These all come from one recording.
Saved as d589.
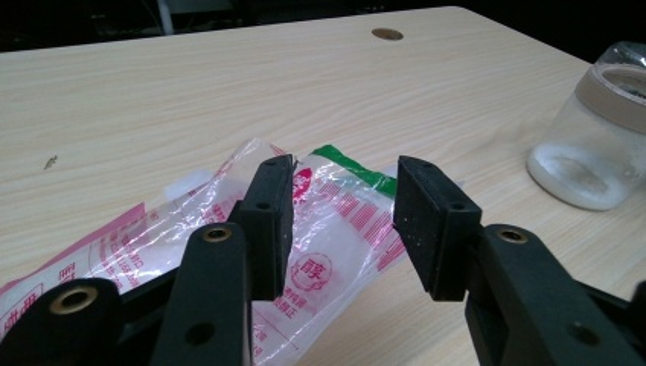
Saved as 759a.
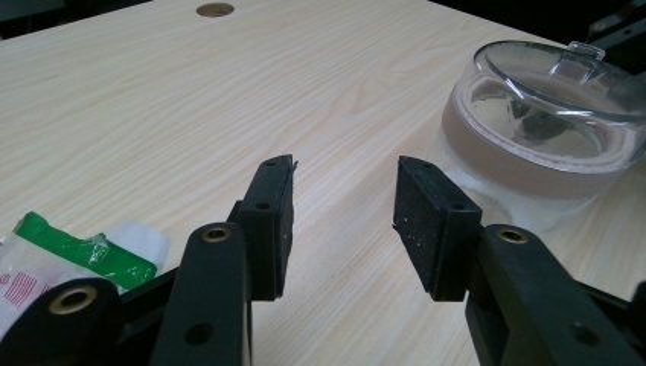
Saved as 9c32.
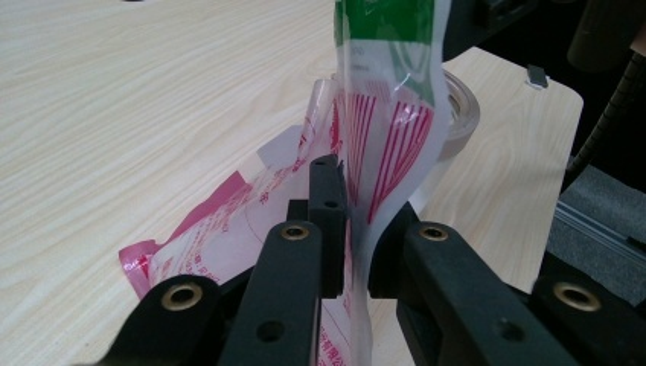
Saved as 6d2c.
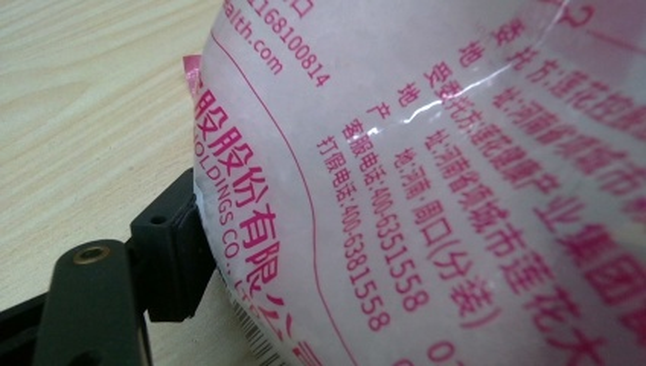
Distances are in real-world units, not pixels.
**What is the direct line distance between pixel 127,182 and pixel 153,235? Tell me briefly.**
Looks like 5.7 cm.

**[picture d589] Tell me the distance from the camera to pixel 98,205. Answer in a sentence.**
It's roughly 23.0 cm from the lens.

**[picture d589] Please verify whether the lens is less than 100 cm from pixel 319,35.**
Yes.

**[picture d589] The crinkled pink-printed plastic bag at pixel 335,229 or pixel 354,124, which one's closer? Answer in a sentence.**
It's the crinkled pink-printed plastic bag at pixel 335,229.

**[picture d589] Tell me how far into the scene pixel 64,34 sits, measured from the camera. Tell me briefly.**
Maybe 133.1 cm.

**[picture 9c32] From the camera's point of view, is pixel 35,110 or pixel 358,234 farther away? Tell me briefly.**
Pixel 35,110.

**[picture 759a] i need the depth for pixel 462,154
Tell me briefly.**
Close to 15.3 cm.

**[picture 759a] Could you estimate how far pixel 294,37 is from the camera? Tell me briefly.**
Roughly 39.2 cm.

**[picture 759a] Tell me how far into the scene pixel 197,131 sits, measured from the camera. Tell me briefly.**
Around 27.1 cm.

